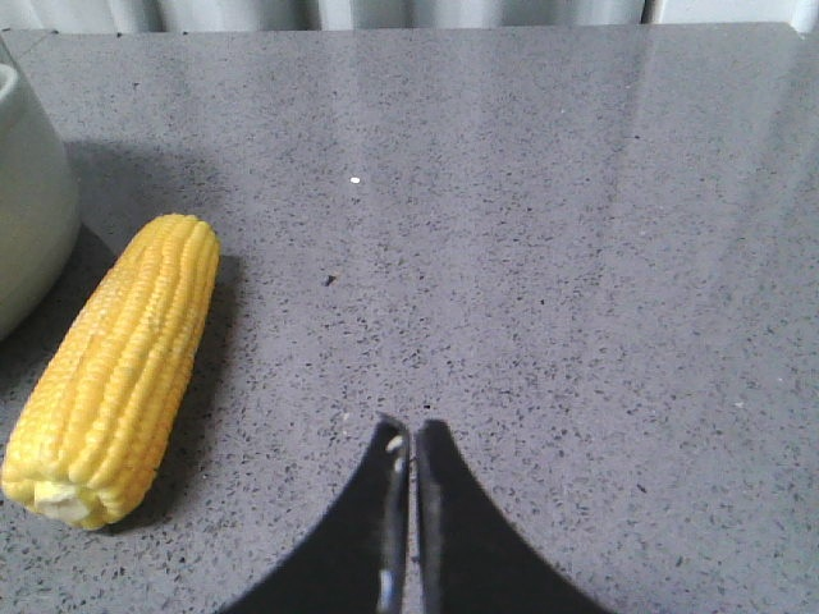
> Robot, is the corn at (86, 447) under 8.6 cm from your finger tips?
No
